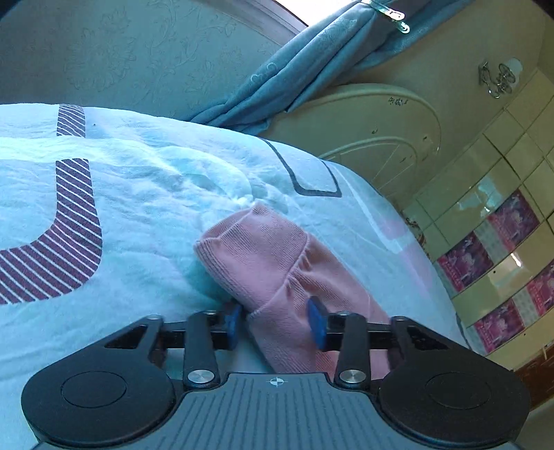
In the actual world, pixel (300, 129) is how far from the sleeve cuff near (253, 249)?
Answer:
~0.516 m
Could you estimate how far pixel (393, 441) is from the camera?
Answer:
The camera is 0.037 m from pixel (393, 441).
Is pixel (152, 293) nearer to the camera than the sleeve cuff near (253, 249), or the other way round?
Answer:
Pixel (152, 293) is nearer the lens.
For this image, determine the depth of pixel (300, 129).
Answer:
0.583 m, roughly.
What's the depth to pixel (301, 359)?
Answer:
The depth is 0.128 m.
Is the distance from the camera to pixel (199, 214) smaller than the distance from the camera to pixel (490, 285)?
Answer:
yes
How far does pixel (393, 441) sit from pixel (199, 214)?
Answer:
That's roughly 0.173 m.
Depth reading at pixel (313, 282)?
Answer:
Pixel (313, 282) sits about 0.158 m away.
